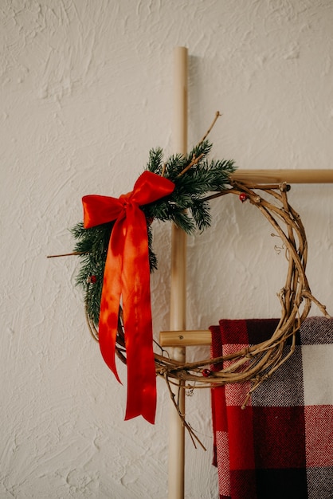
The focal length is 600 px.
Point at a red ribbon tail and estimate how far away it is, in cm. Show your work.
Pixel: (138, 321)
Edges: (135, 211), (149, 422)
Span in pixels = sqrt((149 - 135)^2 + (422 - 211)^2) = 211 px
Real span: about 28.2 cm
Distance = focal length * real span / span in pixels = 600 * 28.2 / 211 = 80.2 cm
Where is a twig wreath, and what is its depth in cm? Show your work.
Pixel: (135, 261)
Edges: (192, 438), (216, 115)
Span in pixels = sqrt((216 - 192)^2 + (438 - 115)^2) = 324 px
Real span: about 44.7 cm
Distance = focal length * real span / span in pixels = 600 * 44.7 / 324 = 82.8 cm
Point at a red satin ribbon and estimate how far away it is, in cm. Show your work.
Pixel: (130, 286)
Edges: (135, 415), (139, 176)
Span in pixels = sqrt((139 - 135)^2 + (415 - 176)^2) = 239 px
Real span: about 32.3 cm
Distance = focal length * real span / span in pixels = 600 * 32.3 / 239 = 81.1 cm
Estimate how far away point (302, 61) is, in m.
0.99
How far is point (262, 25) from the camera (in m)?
0.99
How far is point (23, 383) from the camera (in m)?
0.94
